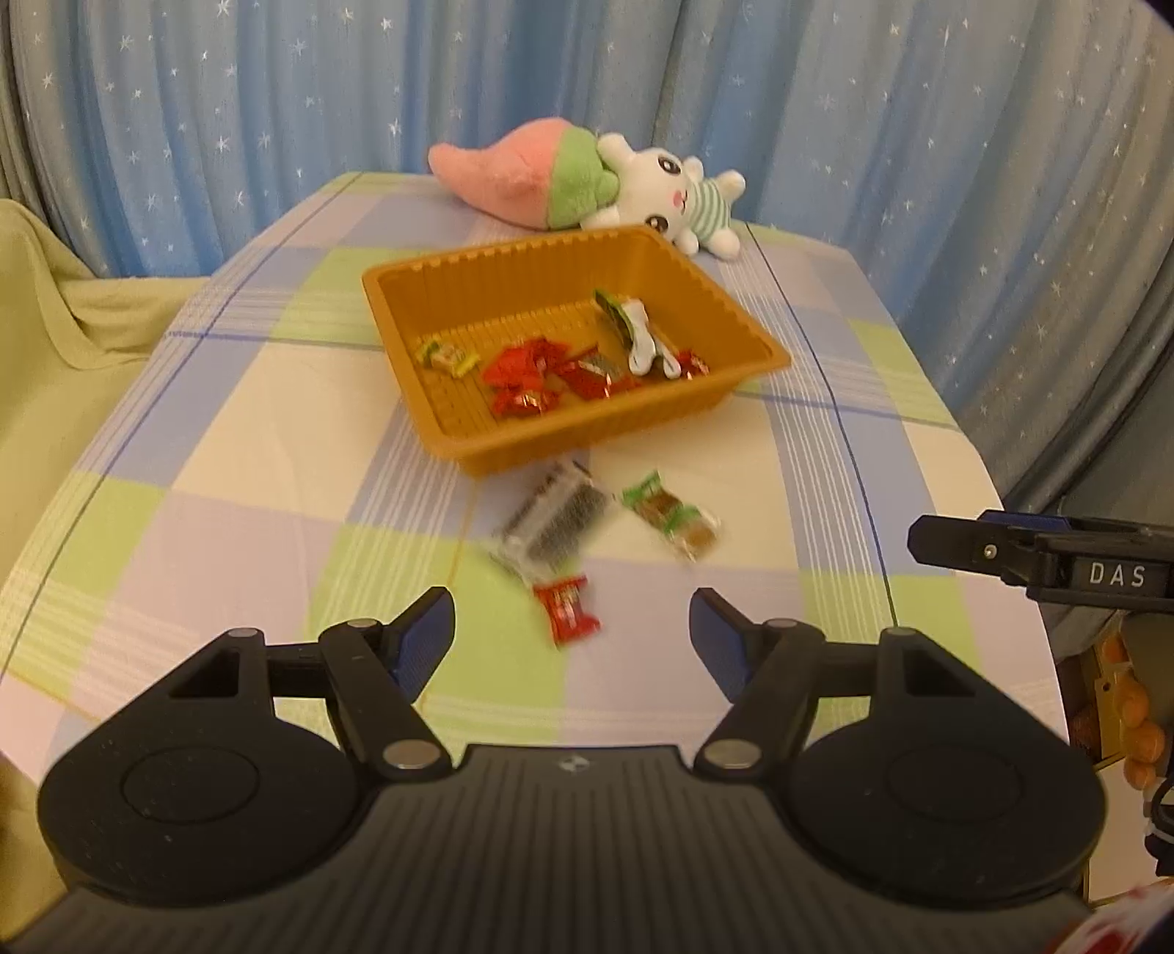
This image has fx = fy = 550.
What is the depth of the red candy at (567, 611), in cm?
31.0
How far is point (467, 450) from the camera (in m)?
0.291
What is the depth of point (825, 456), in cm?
41.5
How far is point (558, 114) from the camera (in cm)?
75.0
